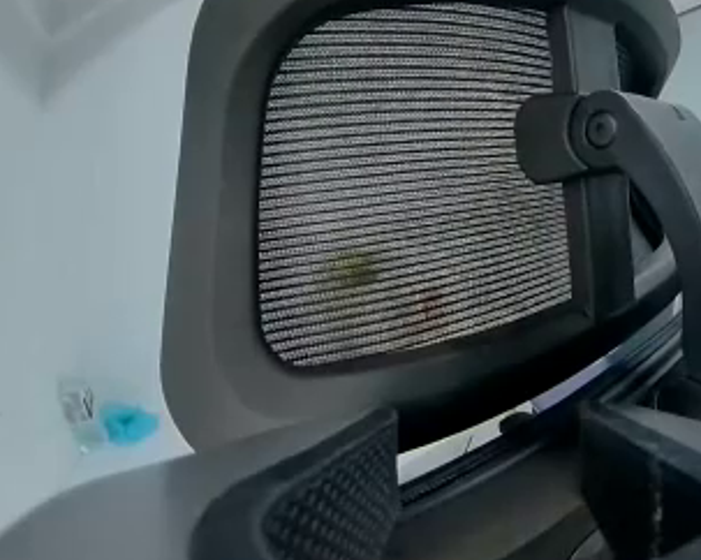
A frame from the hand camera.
| the surface at column 445, row 216 distance to camera | 11 centimeters |
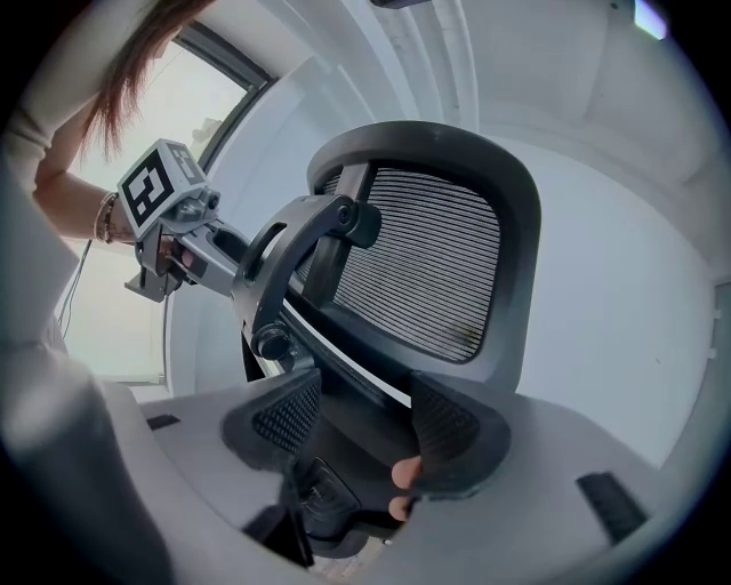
| the surface at column 320, row 309 distance to camera | 12 centimeters |
